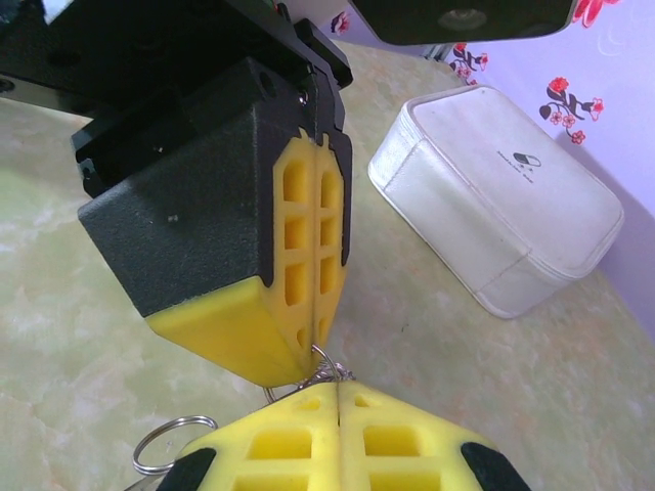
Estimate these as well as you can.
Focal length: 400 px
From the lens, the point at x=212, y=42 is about 79 millimetres away.
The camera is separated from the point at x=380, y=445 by 73 millimetres.
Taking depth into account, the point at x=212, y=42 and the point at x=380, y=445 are 84 millimetres apart.
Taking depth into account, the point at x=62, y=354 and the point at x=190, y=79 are 249 millimetres apart.
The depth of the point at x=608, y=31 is 567 millimetres.
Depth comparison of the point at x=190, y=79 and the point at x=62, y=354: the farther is the point at x=62, y=354.
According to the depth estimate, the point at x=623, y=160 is 558 millimetres from the camera.
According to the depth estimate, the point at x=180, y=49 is 78 millimetres from the camera.
